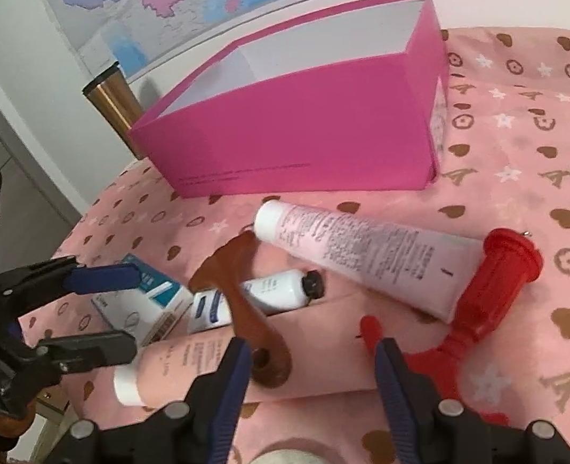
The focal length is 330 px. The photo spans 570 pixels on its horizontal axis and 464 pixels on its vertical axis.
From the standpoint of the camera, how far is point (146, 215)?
39.1 centimetres

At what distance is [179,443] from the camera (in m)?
0.07

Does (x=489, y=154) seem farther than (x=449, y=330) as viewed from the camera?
Yes

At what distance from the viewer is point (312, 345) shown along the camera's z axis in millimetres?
161

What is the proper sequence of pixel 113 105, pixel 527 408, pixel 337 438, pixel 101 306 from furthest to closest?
1. pixel 113 105
2. pixel 101 306
3. pixel 337 438
4. pixel 527 408

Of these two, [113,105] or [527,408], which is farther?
[113,105]

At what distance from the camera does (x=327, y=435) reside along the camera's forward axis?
0.13m

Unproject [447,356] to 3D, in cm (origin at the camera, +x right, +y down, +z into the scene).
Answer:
(7.0, 5.3, 12.2)

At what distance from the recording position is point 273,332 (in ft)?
0.49

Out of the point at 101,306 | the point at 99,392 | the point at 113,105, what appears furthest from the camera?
the point at 113,105

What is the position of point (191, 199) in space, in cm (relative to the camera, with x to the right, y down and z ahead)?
(-10.7, -3.8, 36.4)

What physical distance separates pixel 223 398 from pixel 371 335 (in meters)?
0.09

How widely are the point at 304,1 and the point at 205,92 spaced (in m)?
0.19

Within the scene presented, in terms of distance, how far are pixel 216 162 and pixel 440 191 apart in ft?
0.64

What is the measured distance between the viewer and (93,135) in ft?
2.95

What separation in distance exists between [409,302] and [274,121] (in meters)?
0.15

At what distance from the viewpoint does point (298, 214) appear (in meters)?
0.21

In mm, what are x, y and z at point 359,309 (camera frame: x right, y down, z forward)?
(40, 42, 173)

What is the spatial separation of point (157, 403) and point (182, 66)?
0.59 meters

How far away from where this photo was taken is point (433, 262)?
0.531 ft

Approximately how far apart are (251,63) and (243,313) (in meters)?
0.42

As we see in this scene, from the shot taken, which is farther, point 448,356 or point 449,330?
point 449,330

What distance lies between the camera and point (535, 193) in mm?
173
